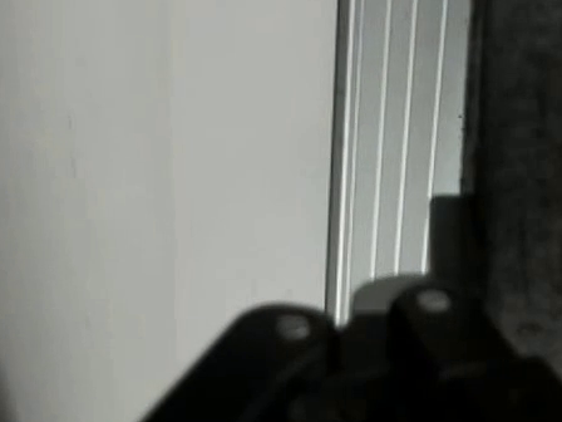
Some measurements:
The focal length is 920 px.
I need the actual distance from pixel (247, 255) to pixel (498, 15), not the on-screen one. Report lengths in metres. Digits only.
0.381
Estimate the distance between the camera and pixel (243, 143). Report lengths in metres. Digits only.
0.489
Give the depth of pixel (228, 195) relative to the camera. Report lengths in metres. Digits only.
0.516
Give me the range from the camera to pixel (387, 176). Report lengths in metres. Digits only.
0.284
Compare pixel (123, 5) with pixel (498, 15): which one is closer to the camera?
pixel (498, 15)
